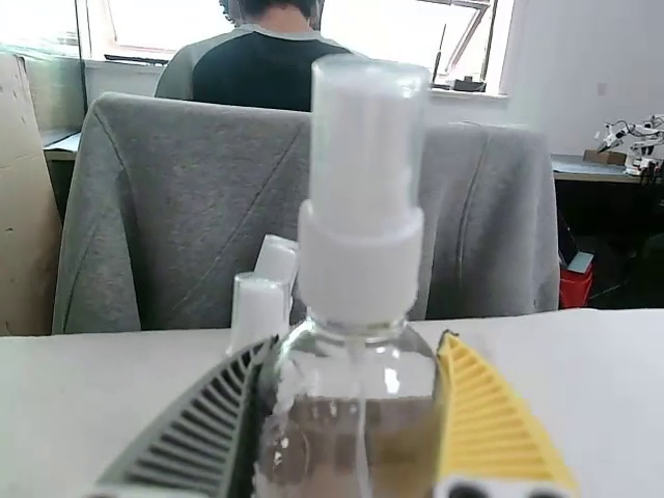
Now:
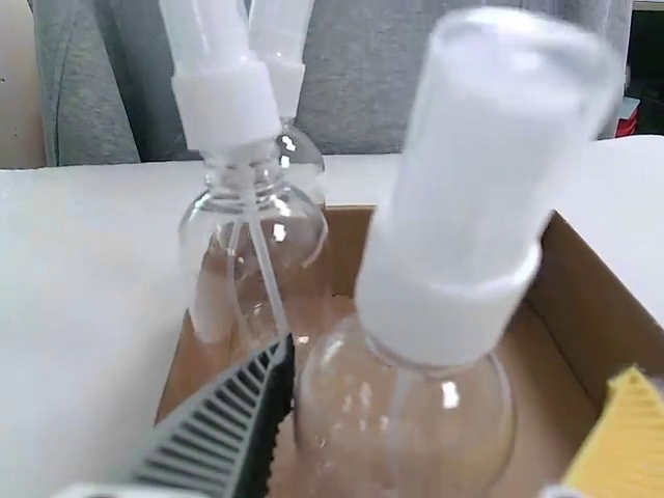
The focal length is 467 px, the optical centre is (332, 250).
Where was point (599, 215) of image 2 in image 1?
[538, 382]
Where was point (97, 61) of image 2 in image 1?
[116, 244]
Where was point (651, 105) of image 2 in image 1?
[609, 260]
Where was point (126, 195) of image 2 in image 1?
[128, 362]
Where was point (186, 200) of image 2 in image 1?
[181, 367]
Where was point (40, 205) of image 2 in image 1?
[53, 372]
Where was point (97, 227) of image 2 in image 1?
[101, 394]
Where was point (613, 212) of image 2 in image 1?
[551, 380]
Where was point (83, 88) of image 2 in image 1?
[101, 265]
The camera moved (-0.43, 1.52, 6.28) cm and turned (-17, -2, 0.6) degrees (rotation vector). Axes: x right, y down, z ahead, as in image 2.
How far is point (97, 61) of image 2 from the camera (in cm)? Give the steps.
Same point in image 1: (116, 244)
Lens distortion: small
Without the rotation = (116, 244) rotated by (17, 2, -0.6) degrees = (125, 104)
Disparity in y = 104 - 61 = 43 px
Pixels from centre = 104 - 250 = -146 px
Depth = (focal length × move down - pixels from centre × move ahead) / disparity = (467 × 1.52 - (-146) × 6.28) / 43 = (709.84 - (-916.88)) / 43 = 1626.72 / 43 = 37.8 cm
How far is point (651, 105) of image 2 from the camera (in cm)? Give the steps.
Same point in image 1: (609, 260)
Lens distortion: small
Without the rotation = (609, 260) rotated by (17, 2, -0.6) degrees = (643, 113)
Disparity in x = 643 - 651 = -8 px, too small to triangulate
Depth ≈ 175.7 cm
